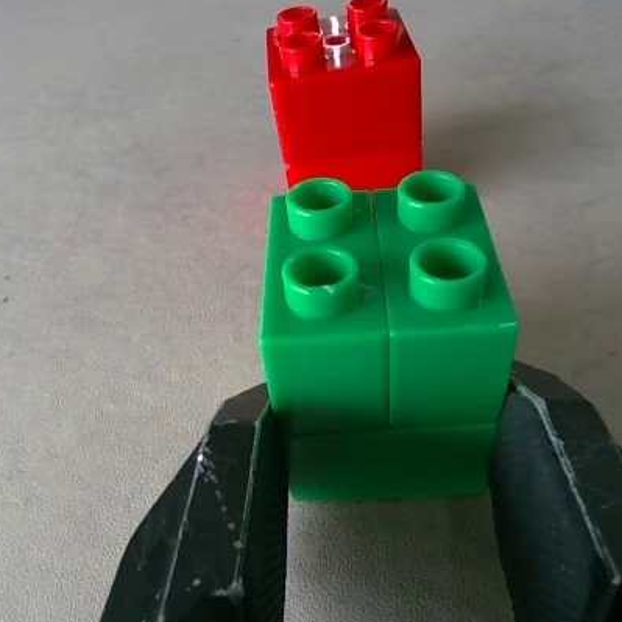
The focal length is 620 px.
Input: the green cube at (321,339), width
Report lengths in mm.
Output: ~16 mm
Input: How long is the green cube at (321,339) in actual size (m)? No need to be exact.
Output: ~0.04 m
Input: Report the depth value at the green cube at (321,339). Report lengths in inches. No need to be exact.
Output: ~3 in
